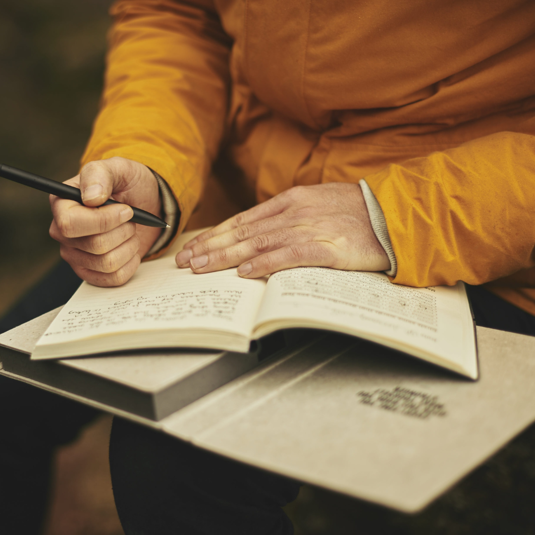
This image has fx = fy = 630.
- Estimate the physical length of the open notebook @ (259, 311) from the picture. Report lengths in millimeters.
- About 260mm
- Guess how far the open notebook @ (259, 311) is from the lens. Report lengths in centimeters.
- About 38.9cm
